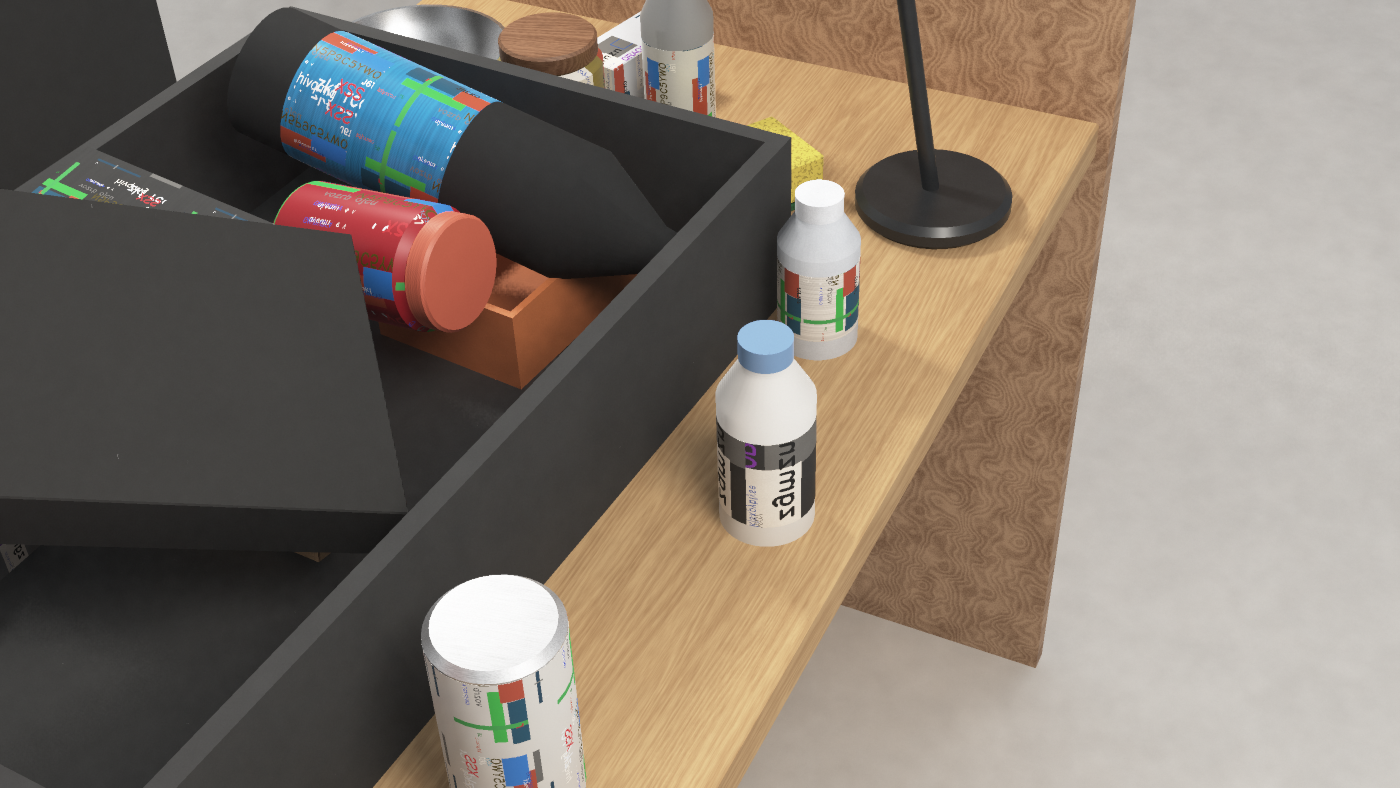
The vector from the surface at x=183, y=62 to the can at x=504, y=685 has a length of 215.8 cm.
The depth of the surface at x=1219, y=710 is 165.8 cm.
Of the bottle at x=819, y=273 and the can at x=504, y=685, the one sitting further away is the bottle.
